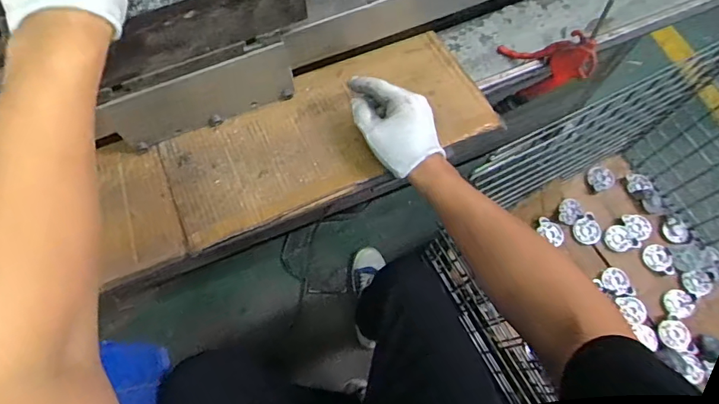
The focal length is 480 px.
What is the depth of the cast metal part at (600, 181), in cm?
134.1
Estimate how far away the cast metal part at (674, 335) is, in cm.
116.8
